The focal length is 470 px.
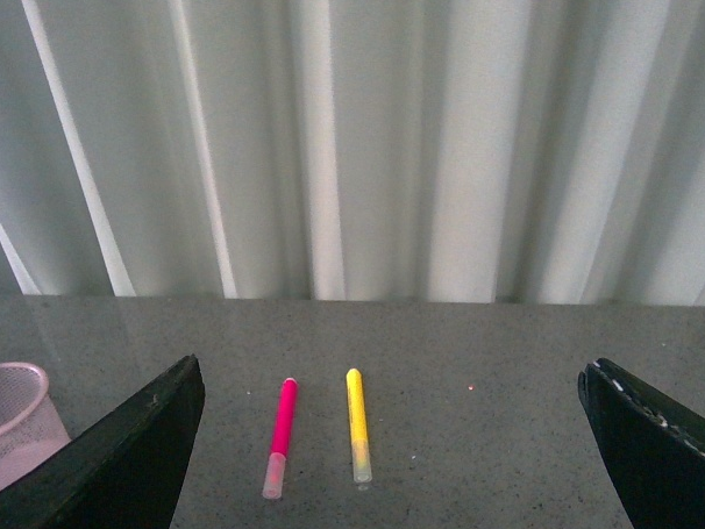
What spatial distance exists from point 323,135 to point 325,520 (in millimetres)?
387

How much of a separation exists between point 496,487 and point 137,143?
1.829 feet

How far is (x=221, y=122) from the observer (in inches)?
20.92

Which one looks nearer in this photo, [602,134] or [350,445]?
[350,445]

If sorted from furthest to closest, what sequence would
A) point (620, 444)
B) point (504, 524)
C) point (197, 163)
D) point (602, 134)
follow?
point (197, 163) > point (602, 134) > point (504, 524) > point (620, 444)

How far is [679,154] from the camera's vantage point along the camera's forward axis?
56.3 cm

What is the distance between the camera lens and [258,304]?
648 mm

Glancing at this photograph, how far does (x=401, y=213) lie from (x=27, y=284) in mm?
560

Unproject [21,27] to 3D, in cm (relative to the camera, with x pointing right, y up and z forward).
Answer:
(-37.3, 26.8, 51.6)

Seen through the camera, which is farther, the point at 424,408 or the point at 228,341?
the point at 228,341

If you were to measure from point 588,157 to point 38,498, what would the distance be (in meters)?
0.592

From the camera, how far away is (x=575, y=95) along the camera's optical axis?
0.529m

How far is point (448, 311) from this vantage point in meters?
0.627

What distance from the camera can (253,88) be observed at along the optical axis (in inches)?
21.19

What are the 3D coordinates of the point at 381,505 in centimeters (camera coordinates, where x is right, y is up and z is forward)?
(2.3, -19.9, 37.9)

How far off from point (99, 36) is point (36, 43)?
0.062 m

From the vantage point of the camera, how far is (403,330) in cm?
58.9

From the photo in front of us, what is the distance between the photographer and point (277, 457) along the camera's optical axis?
16.06 inches

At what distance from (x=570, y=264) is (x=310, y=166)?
1.190 feet

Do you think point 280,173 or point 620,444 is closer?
point 620,444

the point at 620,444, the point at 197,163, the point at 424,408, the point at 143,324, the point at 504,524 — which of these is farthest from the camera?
the point at 143,324

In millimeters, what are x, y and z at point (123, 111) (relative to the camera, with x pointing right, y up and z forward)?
(-277, 186, 555)

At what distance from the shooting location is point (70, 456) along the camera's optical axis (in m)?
0.068
